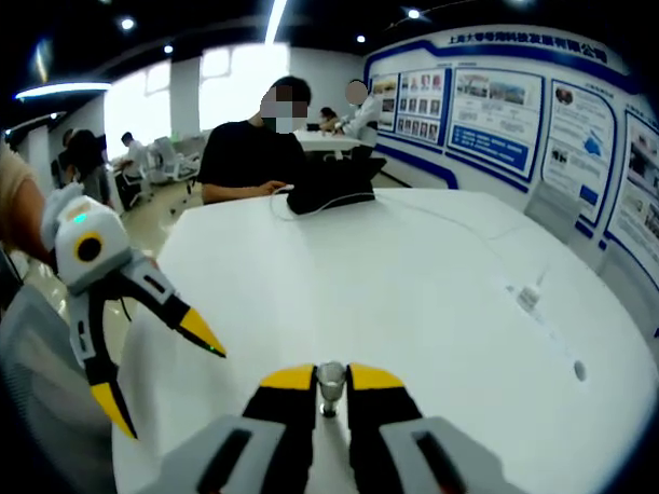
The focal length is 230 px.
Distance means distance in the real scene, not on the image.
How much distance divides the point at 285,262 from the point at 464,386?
0.295m

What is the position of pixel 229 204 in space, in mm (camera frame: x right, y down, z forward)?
(-260, -113, 543)

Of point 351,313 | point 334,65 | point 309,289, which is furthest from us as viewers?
point 334,65

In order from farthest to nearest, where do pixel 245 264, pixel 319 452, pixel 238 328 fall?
1. pixel 245 264
2. pixel 238 328
3. pixel 319 452

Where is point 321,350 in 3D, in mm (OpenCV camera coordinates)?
(-8, 107, 218)

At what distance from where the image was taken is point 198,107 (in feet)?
10.300

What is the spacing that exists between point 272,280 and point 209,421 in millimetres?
202

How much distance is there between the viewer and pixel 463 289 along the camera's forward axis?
0.300m

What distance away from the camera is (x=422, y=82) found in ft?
7.605

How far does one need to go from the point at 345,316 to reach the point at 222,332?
14.6 centimetres

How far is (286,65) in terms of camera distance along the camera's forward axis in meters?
3.235

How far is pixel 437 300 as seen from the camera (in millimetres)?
283

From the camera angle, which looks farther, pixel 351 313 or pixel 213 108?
pixel 213 108

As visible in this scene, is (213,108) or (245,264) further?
(213,108)

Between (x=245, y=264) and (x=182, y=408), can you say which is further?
(x=245, y=264)

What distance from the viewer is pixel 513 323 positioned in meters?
0.237

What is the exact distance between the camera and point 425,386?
17.8 centimetres

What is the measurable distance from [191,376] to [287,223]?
0.337 m

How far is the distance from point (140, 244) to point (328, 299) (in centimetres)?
247.8

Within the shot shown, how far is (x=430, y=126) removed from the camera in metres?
2.463

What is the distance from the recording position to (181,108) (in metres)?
3.011

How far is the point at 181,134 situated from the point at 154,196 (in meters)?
1.342

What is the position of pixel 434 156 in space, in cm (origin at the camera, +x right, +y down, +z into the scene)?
(135.1, -118.8, 257.0)
